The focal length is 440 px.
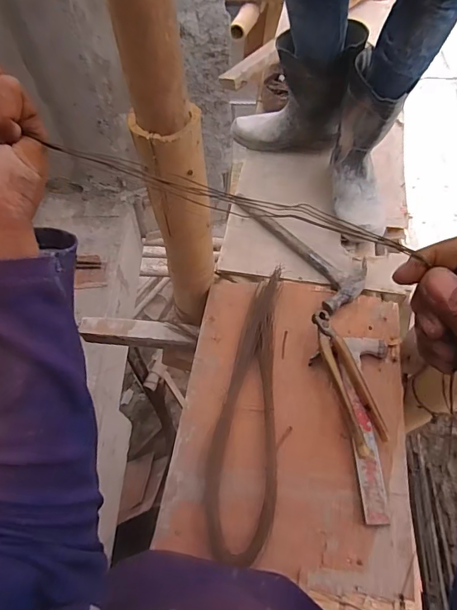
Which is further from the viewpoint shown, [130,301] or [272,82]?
[130,301]

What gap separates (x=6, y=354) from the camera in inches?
9.88

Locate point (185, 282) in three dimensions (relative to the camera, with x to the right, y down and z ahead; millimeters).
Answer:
(-76, -39, 777)

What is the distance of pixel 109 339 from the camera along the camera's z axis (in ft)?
2.962

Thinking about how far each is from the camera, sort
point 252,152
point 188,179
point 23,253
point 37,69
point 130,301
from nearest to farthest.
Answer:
point 23,253, point 188,179, point 252,152, point 37,69, point 130,301

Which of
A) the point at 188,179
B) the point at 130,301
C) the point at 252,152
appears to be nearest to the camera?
the point at 188,179

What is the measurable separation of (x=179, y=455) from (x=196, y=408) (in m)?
0.073

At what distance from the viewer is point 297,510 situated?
0.599 metres

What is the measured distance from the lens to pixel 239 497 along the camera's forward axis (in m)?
0.610

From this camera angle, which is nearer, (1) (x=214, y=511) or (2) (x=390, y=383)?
(1) (x=214, y=511)

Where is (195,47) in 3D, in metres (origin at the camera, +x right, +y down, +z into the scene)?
(-0.111, -0.858, 1.462)

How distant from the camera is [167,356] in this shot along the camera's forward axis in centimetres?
94.3

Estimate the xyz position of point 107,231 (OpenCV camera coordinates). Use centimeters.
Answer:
(-50.7, -30.9, 184.4)

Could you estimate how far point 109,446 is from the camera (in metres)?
1.752

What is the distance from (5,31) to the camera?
127.9cm

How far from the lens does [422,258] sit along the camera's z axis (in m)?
0.255

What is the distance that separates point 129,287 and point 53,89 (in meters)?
0.817

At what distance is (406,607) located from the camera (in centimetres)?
54.0

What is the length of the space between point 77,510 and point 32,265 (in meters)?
0.183

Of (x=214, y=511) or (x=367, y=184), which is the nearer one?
(x=214, y=511)

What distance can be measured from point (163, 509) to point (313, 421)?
0.249 meters

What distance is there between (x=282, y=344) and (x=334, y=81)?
465mm

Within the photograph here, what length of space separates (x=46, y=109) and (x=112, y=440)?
1.246 meters
